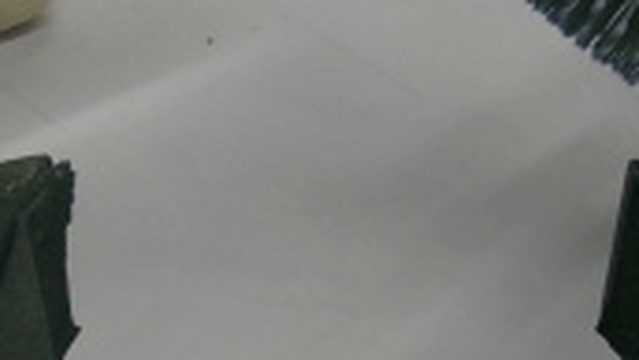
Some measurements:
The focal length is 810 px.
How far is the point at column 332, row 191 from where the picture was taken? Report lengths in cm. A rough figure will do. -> 27 centimetres
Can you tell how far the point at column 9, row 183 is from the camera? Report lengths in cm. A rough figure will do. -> 10 centimetres
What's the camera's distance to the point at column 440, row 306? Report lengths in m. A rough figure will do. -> 0.24 metres
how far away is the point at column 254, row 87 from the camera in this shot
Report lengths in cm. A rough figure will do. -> 31 centimetres
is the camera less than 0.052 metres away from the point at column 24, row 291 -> No
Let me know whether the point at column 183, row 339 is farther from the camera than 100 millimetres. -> Yes
